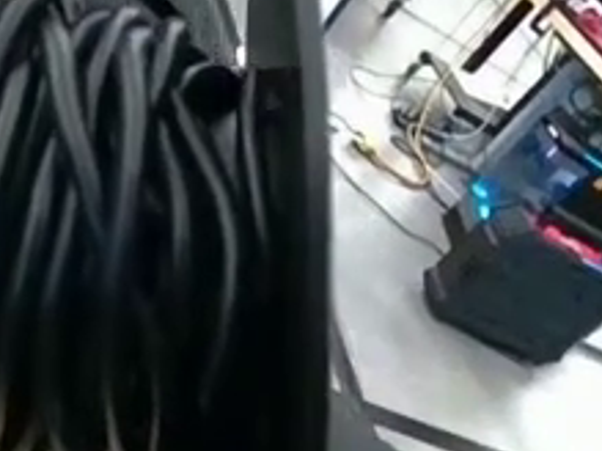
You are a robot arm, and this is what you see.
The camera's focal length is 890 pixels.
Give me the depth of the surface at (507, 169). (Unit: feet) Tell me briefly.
Maybe 12 ft.
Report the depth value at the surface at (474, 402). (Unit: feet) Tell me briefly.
It's roughly 8 ft from the lens.
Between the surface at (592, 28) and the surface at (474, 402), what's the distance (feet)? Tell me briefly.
About 5 ft.
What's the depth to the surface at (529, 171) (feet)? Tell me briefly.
It's roughly 11 ft from the lens.
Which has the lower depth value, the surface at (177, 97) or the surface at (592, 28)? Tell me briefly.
The surface at (177, 97) is nearer.
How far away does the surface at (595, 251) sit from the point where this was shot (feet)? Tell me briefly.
Around 9 ft.
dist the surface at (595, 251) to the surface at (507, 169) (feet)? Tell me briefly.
Roughly 3 ft.
